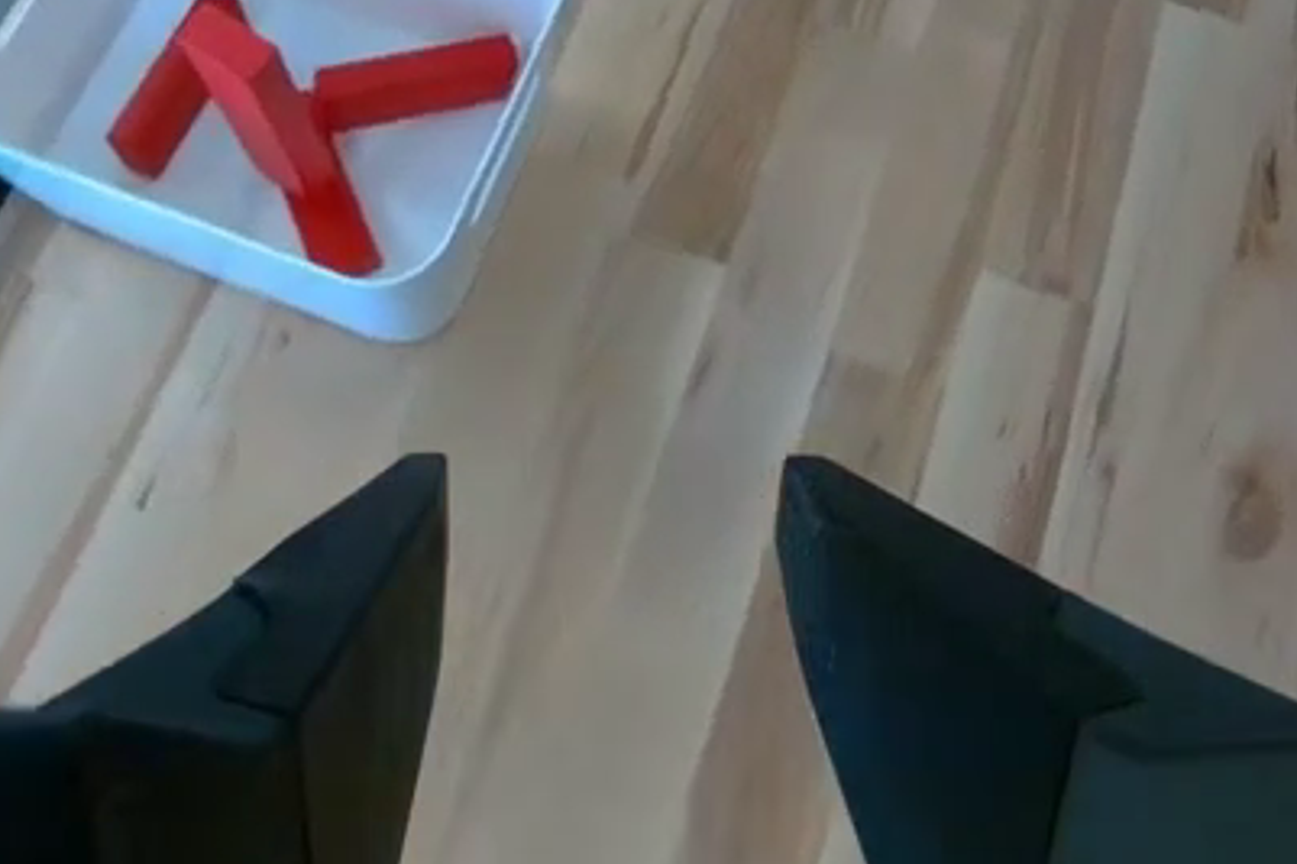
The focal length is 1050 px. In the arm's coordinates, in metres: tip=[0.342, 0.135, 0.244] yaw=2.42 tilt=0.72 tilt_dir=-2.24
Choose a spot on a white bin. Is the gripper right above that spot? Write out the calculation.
White bin: at (431, 270)
Where the gripper would land: (606, 665)
Error right in the picture ≈ -0.050 m
Error up in the picture ≈ 0.109 m
Picture right, in the arm's axes = (cos(yaw), sin(yaw)) = (cos(2.42), sin(2.42)) = (-0.751, 0.661)
Picture up, in the arm's axes = (-sin(yaw), cos(yaw)) = (-0.661, -0.751)
Move = error right * picture right + error up * picture up = -0.050 * (-0.751, 0.661) + 0.109 * (-0.661, -0.751) = (-0.034, -0.115) m
Target = tip + move = (0.342, 0.135) + (-0.034, -0.115) = (0.308, 0.020) m
Distance to move = sqrt((-0.034)^2 + (-0.115)^2) = 0.120 m
Lined up (within 0.02 m)? 0.120 >= 0.02, so no
